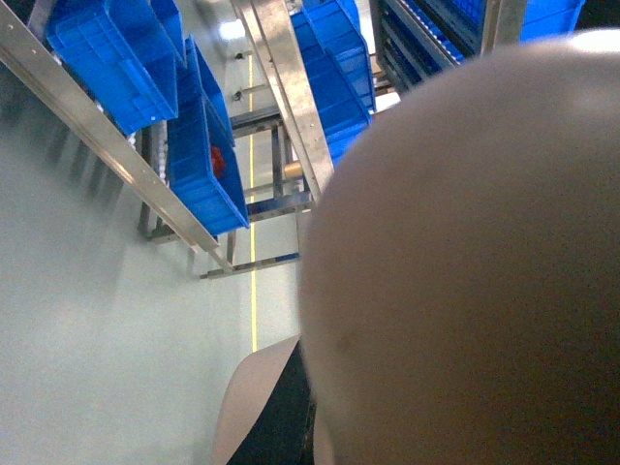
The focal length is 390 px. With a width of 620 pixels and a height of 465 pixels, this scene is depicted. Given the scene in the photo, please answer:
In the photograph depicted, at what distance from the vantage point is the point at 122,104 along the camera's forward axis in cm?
106.0

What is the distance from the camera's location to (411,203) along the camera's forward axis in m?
0.06

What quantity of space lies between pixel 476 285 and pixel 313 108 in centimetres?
108.1

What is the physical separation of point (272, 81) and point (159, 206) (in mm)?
645

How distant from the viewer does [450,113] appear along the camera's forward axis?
0.06m

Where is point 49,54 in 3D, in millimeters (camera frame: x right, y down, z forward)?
(-604, -424, 876)

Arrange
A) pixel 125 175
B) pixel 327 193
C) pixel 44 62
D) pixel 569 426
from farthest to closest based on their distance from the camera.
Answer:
1. pixel 125 175
2. pixel 44 62
3. pixel 327 193
4. pixel 569 426

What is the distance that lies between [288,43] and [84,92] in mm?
525

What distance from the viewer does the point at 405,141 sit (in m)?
0.06

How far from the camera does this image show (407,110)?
65 millimetres

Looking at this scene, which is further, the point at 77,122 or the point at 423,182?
the point at 77,122

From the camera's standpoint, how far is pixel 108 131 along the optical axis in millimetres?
1057

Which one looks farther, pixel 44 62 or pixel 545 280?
pixel 44 62

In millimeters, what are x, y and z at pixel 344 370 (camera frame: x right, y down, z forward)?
(4, 20, 60)

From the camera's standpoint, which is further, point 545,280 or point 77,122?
point 77,122

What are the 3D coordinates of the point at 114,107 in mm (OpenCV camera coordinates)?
(-555, -371, 1063)

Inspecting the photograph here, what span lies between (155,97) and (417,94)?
1173mm

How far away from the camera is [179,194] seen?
4.483 ft

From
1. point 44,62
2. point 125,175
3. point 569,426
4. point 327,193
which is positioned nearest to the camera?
point 569,426

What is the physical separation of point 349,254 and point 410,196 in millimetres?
13

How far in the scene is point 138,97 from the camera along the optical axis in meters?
1.05

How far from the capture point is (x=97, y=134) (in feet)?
3.44

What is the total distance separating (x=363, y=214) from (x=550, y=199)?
0.083ft
